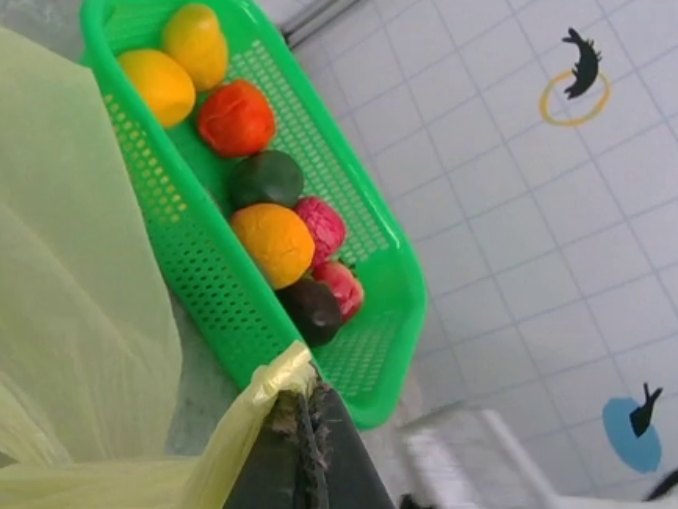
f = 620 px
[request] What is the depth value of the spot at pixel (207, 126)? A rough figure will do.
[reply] approx. 55 cm
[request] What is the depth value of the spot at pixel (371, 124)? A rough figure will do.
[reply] approx. 88 cm
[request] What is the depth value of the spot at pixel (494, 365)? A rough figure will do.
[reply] approx. 80 cm
